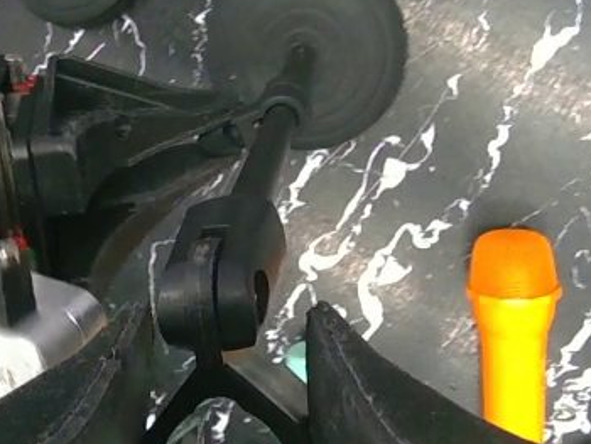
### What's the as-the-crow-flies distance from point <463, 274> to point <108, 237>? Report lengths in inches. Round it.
10 inches.

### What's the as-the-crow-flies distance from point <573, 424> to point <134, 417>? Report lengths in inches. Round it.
15 inches.

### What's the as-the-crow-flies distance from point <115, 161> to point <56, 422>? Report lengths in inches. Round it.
6 inches.

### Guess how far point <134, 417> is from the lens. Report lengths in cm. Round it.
11 centimetres.

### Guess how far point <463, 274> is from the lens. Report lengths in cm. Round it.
41 centimetres.

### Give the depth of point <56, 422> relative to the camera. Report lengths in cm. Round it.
8 centimetres.

